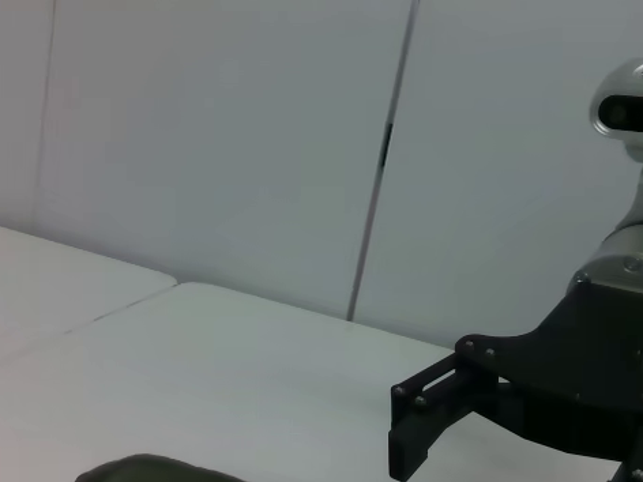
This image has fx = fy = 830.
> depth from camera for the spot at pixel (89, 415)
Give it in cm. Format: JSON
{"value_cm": 51.6}
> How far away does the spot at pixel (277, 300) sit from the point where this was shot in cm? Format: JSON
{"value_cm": 82.4}
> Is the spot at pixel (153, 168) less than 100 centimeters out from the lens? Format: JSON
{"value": true}
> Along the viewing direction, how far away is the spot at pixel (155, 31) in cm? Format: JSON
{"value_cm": 81.7}
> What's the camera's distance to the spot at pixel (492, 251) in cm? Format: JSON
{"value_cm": 74.7}
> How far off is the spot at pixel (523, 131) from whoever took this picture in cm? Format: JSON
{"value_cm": 71.7}
